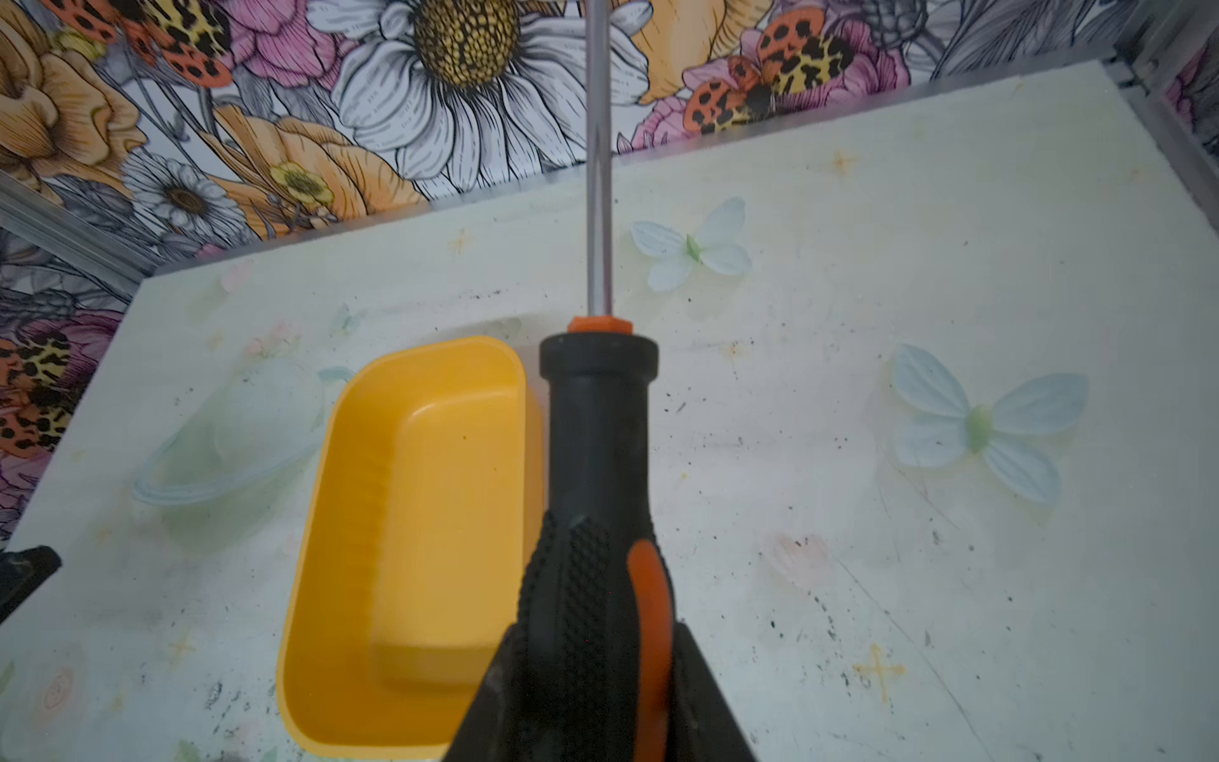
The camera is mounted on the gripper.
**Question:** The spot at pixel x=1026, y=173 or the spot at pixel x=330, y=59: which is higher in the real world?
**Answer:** It's the spot at pixel x=330, y=59.

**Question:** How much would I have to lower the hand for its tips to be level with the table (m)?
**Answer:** The drop is 0.206 meters.

